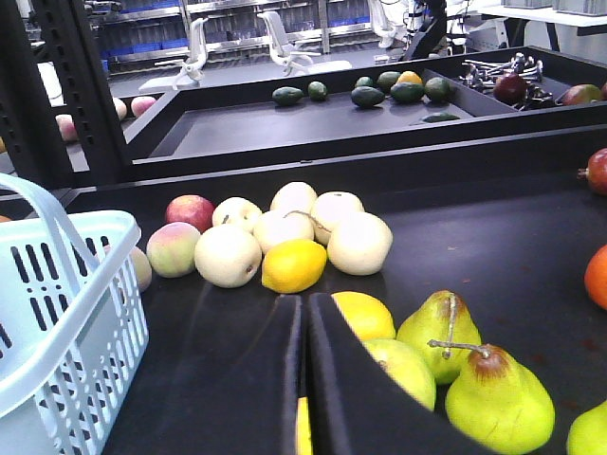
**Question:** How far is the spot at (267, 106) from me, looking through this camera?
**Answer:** 154 centimeters or so.

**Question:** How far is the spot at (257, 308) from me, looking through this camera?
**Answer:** 58 centimeters or so.

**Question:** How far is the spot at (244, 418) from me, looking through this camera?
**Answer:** 7 centimeters or so.

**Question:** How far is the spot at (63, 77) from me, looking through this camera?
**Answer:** 77 centimeters or so.

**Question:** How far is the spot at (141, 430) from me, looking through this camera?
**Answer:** 44 centimeters or so.

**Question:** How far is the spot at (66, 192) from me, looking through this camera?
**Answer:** 83 centimeters or so.

